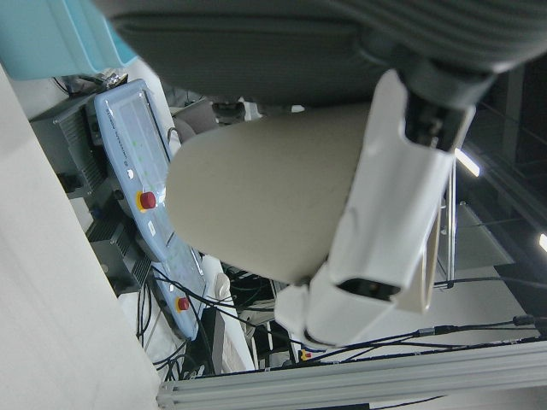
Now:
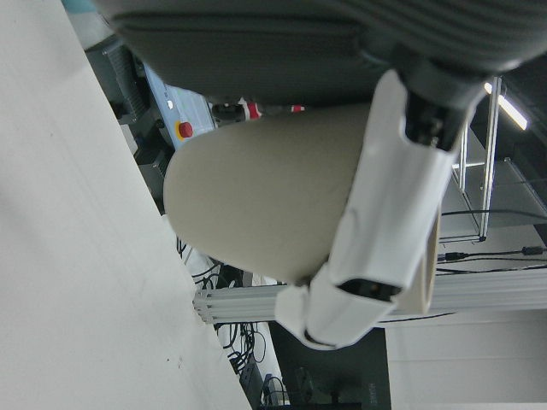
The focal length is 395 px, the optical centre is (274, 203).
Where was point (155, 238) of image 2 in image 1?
[112, 329]
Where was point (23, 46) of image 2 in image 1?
out of view
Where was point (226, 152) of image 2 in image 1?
moved
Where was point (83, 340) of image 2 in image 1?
out of view
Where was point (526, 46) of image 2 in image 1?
on the gripper
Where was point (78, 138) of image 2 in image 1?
[17, 225]
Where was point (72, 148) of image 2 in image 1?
[8, 238]
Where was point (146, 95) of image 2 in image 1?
[104, 164]
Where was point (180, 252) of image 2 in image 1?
[141, 334]
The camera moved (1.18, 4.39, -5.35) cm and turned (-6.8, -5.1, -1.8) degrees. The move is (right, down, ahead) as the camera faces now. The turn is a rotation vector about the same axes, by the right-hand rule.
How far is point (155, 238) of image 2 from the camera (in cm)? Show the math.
In image 1: (112, 329)
Lens distortion: small
Corrected for the turn = (112, 329) rotated by (6.8, 5.1, 1.8) degrees = (153, 272)
Shift in y = 272 - 238 = 34 px
Pixels from centre = 272 - 203 = 69 px
Depth = (focal length × move down - pixels from centre × move ahead) / shift = (395 × 4.39 - 69 × (-5.35)) / 34 = (1734.05 - (-369.15)) / 34 = 2103.2 / 34 = 61.9 cm
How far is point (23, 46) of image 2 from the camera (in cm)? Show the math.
In image 1: out of view, so can't triangulate
Depth ≈ 41.3 cm
